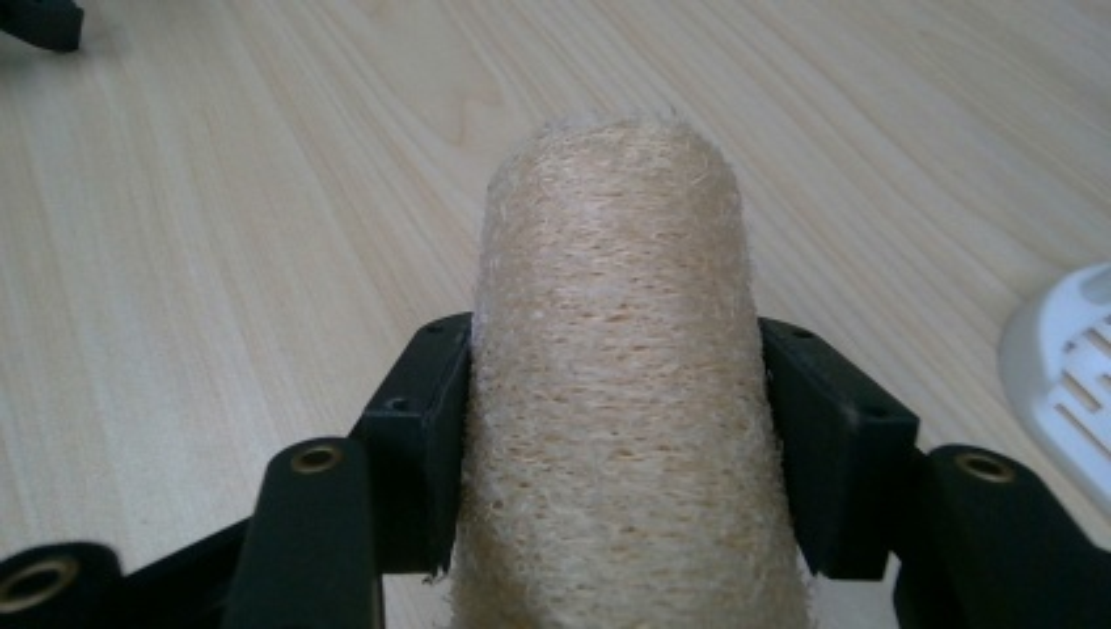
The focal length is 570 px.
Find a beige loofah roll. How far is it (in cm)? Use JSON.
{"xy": [627, 530], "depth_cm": 6.3}
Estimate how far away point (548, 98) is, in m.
0.21
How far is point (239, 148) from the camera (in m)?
0.20
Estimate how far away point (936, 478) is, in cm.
6.2
